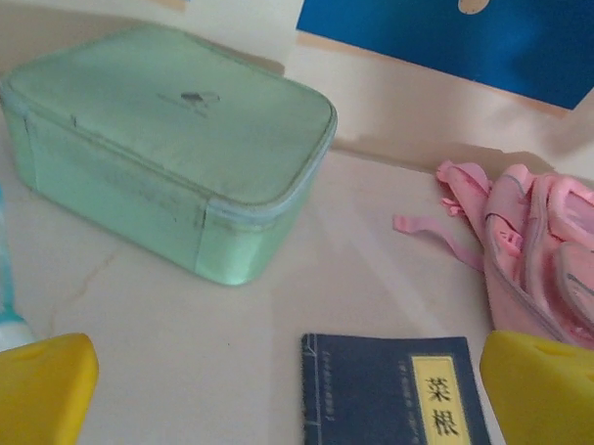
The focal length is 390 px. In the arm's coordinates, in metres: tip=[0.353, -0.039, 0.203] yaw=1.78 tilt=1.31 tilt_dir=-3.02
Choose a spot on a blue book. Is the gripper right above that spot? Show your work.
Blue book: pixel (388, 391)
Where the gripper would land: below the image
Offset right in the image ≈ 0.130 m
Offset up in the image ≈ 0.076 m
Image right, in the arm's axes = (cos(yaw), sin(yaw)) = (cos(1.78), sin(1.78)) = (-0.208, 0.978)
Image up, in the arm's axes = (-sin(yaw), cos(yaw)) = (-0.978, -0.208)
Move = offset right * image right + offset up * image up = 0.130 * (-0.208, 0.978) + 0.076 * (-0.978, -0.208) = (-0.101, 0.111) m
New position = tip + move = (0.353, -0.039) + (-0.101, 0.111) = (0.252, 0.072) m
Distance to move = sqrt((-0.101)^2 + 0.111^2) = 0.150 m
Lined up (within 0.02 m)? 0.150 >= 0.02, so no
